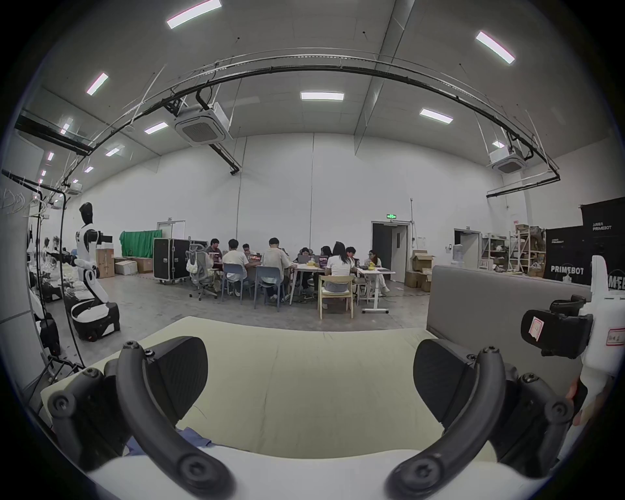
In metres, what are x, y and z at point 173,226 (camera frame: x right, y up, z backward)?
(-5.688, 0.999, -6.127)

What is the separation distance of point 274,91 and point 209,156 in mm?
3869

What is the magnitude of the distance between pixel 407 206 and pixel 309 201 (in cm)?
356.7

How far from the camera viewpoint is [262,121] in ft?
17.314

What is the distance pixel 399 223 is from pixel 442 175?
3126 mm

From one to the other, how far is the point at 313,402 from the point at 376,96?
5054mm

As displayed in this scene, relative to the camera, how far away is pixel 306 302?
3799 mm

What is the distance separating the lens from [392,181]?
605.0cm

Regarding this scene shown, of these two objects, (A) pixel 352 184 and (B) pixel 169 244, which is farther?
(A) pixel 352 184

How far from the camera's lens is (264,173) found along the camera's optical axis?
6.076 meters

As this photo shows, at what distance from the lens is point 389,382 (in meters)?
0.665

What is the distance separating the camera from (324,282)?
10.655 feet

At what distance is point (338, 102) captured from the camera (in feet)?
14.131

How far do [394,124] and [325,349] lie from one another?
6930mm

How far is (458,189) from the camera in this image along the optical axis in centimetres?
601.7

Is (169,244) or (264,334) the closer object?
(264,334)

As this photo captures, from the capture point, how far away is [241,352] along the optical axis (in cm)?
90.7

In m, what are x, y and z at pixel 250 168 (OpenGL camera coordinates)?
(-2.268, 2.993, -6.079)

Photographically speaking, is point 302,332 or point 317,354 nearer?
point 317,354

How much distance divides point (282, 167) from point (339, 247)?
14.598 feet

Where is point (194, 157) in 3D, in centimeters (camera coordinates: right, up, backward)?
(-494.3, 393.6, -608.7)

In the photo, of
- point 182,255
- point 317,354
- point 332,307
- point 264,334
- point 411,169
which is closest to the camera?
point 317,354

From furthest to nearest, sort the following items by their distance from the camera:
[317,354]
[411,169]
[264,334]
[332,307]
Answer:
[411,169] > [332,307] > [264,334] > [317,354]
